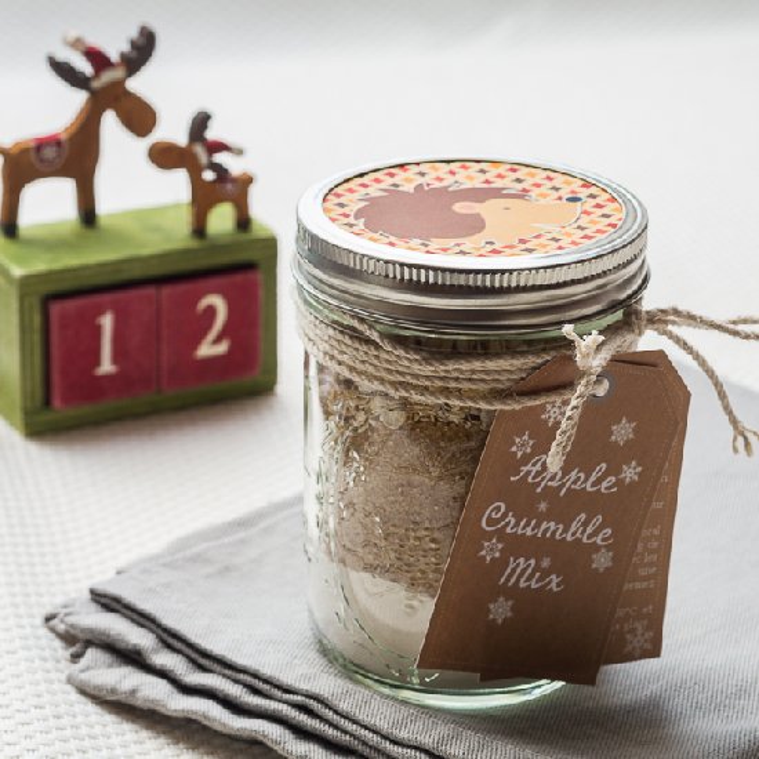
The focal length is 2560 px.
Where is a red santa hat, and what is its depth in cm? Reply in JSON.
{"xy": [97, 61], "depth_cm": 85.6}
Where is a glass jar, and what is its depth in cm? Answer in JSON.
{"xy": [431, 313], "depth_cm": 62.5}
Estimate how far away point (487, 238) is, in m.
0.644
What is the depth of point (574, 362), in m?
0.632
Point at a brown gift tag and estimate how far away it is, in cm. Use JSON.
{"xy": [567, 533], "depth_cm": 65.7}
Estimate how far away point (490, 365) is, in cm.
62.6
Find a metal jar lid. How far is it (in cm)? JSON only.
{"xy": [471, 244], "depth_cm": 64.0}
